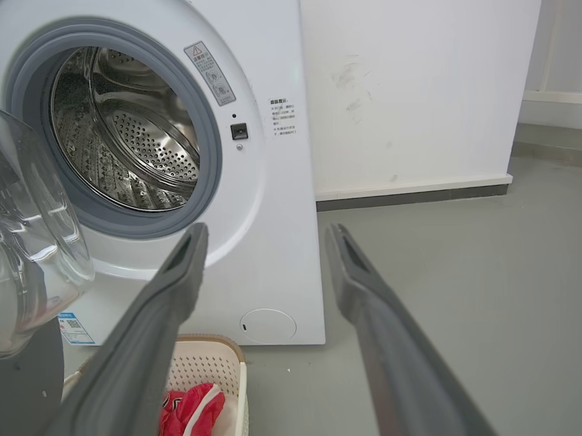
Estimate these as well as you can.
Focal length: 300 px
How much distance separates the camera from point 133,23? 34.5 cm
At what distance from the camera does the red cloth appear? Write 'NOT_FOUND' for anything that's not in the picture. 49.7 cm
